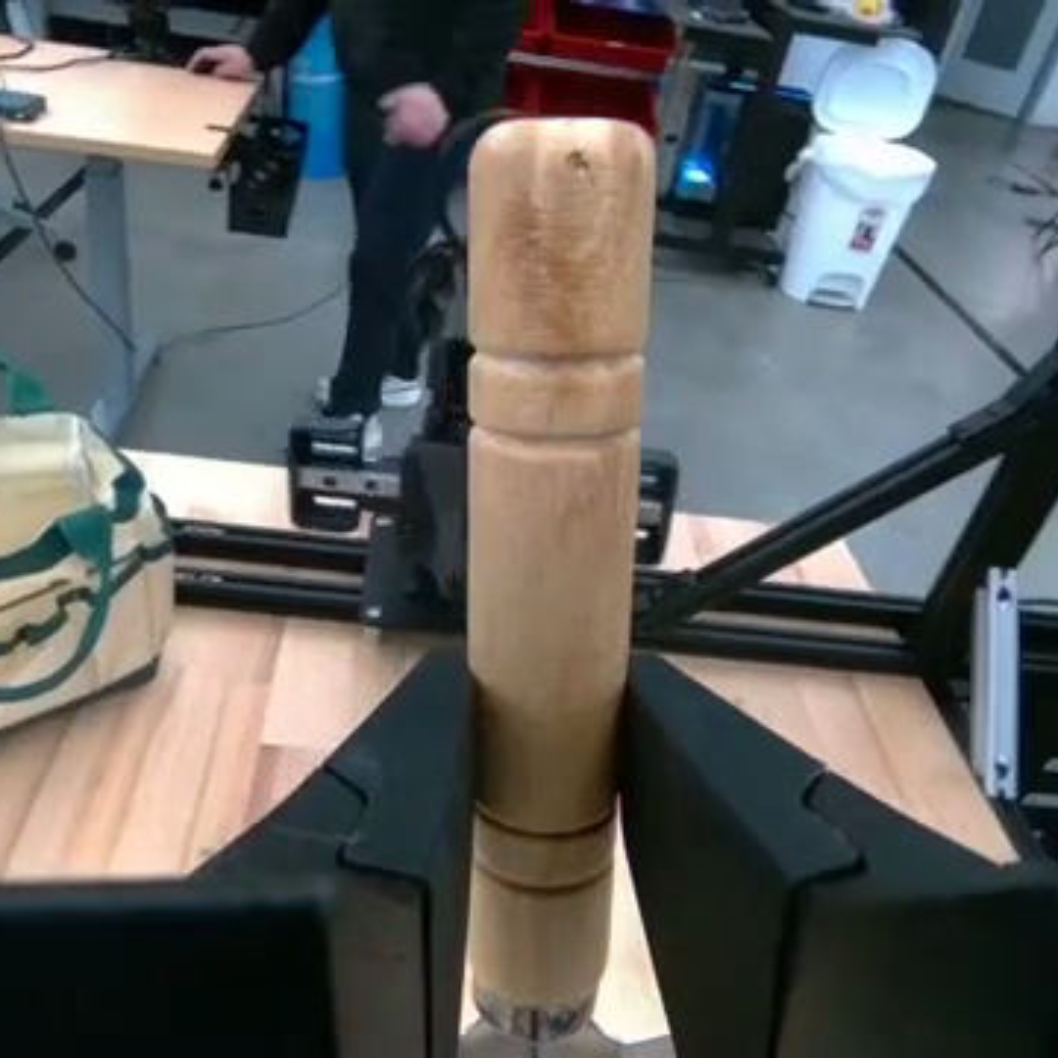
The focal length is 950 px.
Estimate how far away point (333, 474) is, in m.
0.459
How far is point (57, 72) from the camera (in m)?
2.033
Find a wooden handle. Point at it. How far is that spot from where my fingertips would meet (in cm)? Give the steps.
Where the fingertips would meet: at (548, 704), depth ~ 11.0 cm
Wooden handle: at (559, 171), depth ~ 7.8 cm
Ahead = object depth - fingertip depth = 7.8 - 11.0 = -3.2 cm
Right of the fingertips ~ -0.2 cm
Down from the fingertips ~ -4.9 cm
Total distance = sqrt(ahead**2 + right**2 + down**2) = sqrt((-3.2)**2 + (-0.2)**2 + (-4.9)**2) = 5.9 cm
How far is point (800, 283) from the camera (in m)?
3.720
